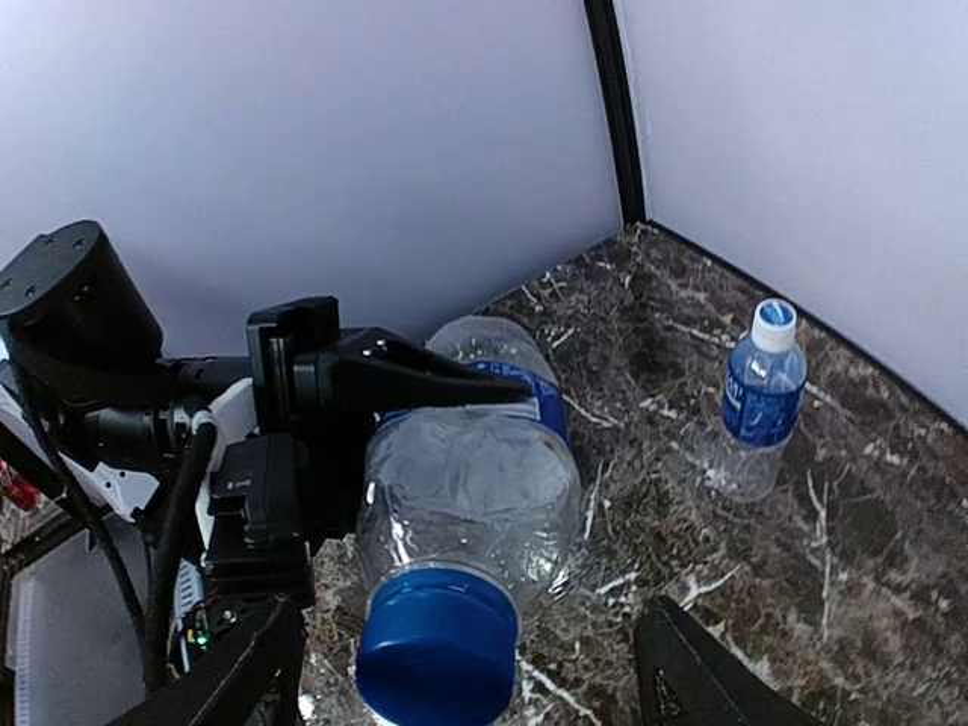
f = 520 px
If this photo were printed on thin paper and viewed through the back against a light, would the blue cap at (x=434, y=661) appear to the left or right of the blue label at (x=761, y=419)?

Right

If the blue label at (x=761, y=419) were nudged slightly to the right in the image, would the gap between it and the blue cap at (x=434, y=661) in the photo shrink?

No

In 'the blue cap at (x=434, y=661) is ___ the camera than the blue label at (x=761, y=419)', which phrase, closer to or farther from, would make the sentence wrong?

Farther from

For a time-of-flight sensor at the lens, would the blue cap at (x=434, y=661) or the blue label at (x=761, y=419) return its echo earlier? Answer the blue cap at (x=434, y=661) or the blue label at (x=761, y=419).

The blue cap

